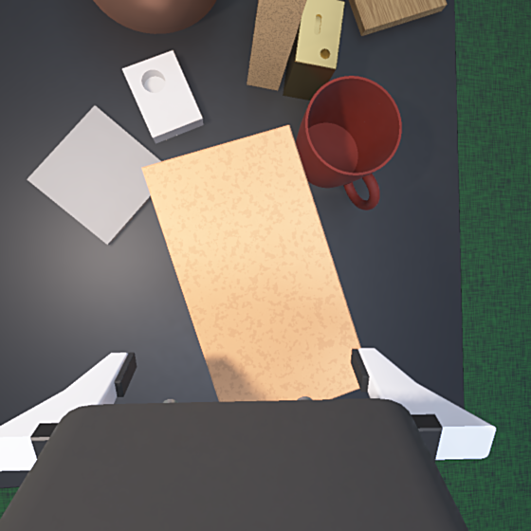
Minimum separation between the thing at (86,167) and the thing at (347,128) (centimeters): 12.9
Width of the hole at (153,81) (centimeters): 2.4
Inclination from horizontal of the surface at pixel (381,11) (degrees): 0
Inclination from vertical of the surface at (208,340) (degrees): 90
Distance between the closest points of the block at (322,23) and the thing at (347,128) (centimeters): 1.6
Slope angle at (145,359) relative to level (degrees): 0
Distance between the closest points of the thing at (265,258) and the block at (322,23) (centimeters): 12.0
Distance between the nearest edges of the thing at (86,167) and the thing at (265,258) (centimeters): 4.1
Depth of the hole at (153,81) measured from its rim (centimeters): 1.4
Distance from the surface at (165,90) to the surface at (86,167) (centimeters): 11.1
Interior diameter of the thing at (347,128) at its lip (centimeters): 8.3
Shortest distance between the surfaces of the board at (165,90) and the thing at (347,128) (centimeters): 9.8
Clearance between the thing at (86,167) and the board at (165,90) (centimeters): 1.1
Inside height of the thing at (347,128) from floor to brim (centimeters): 8.6
